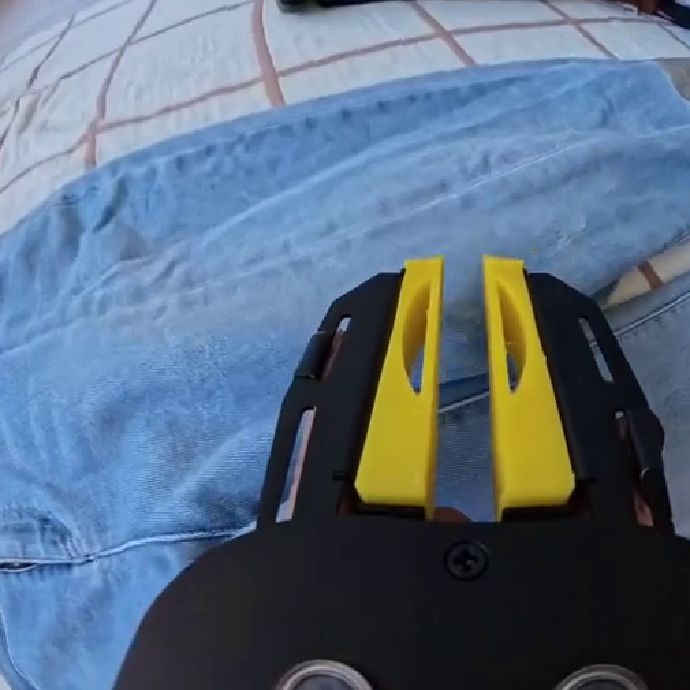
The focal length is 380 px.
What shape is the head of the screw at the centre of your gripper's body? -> Round
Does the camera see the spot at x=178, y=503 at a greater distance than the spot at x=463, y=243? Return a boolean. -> False
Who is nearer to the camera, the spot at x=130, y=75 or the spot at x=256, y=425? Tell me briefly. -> Should be the spot at x=256, y=425.
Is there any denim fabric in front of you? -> Yes, there is
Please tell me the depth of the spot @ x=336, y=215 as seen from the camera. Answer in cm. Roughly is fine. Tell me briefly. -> Roughly 25 cm from the viewpoint.
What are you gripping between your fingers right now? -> Nothing, the fingers are open
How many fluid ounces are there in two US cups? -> 16 fluid ounces
